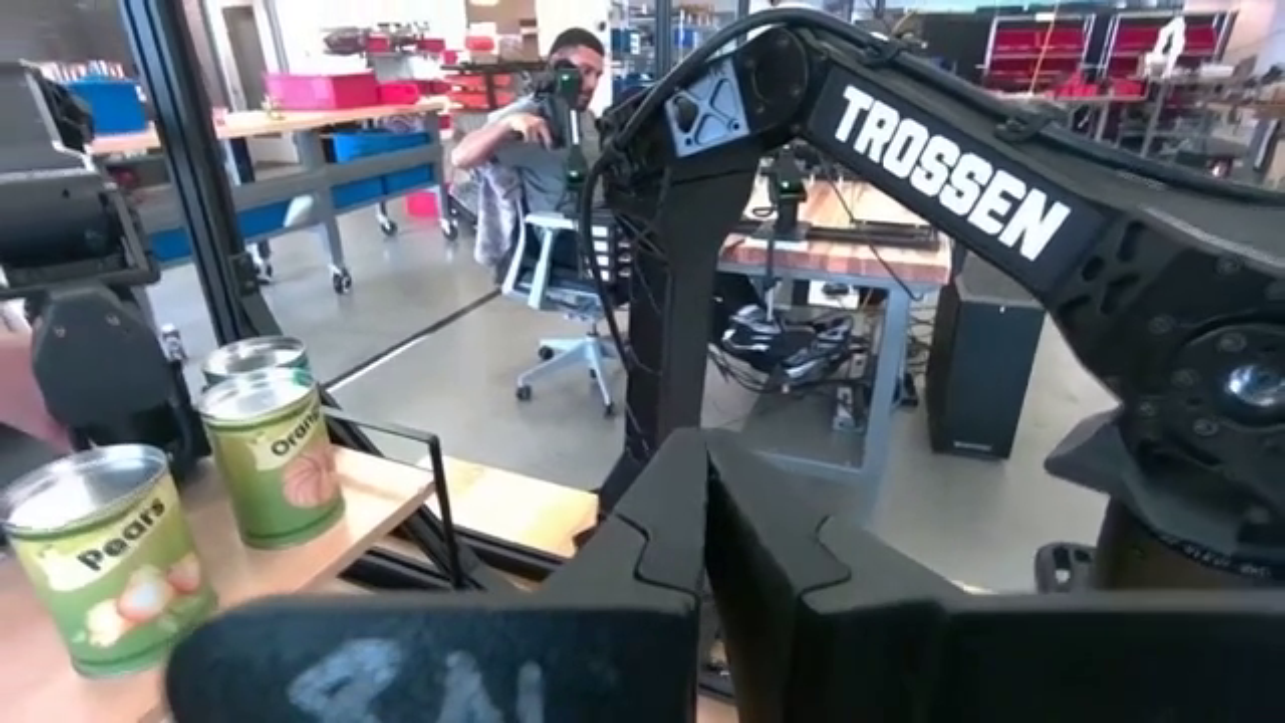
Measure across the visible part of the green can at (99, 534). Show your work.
Actual span ≈ 11.9 cm
Endpoints: (72, 457), (146, 667)
Span in pixels = √((146 - 72)² + (667 - 457)²) = 223 px
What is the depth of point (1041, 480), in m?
2.114
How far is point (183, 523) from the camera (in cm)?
35.2
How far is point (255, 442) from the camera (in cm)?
39.8
